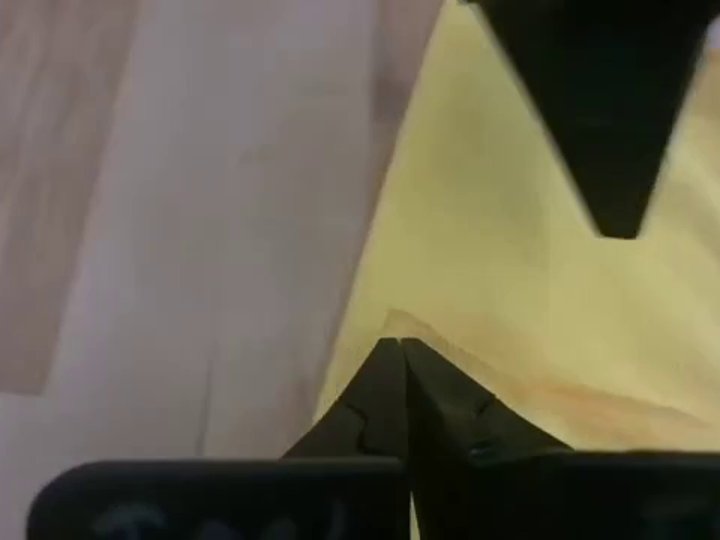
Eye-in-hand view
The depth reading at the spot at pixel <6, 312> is fourteen centimetres.
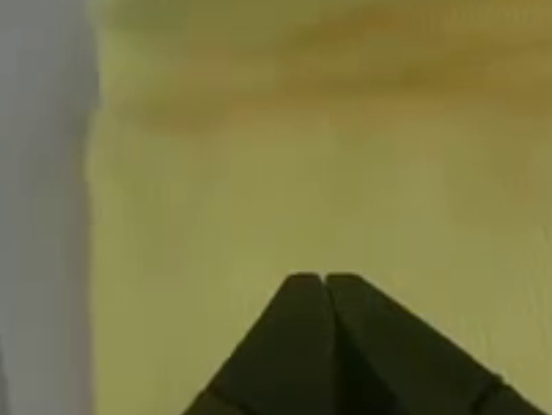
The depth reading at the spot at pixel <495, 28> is twenty centimetres.
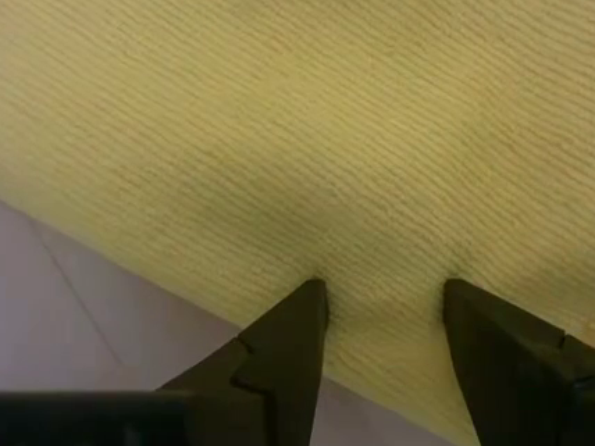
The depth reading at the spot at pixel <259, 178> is eleven centimetres.
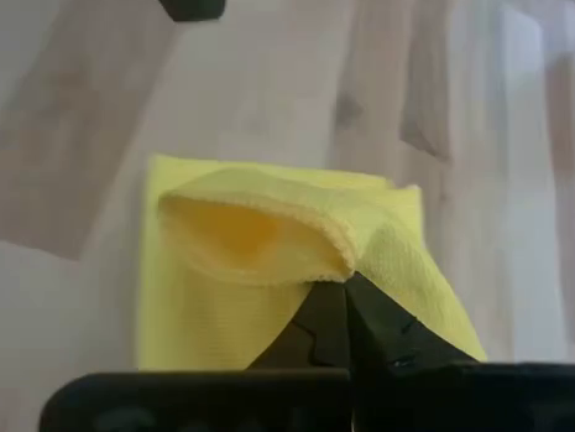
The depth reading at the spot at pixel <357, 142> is twenty-two centimetres.
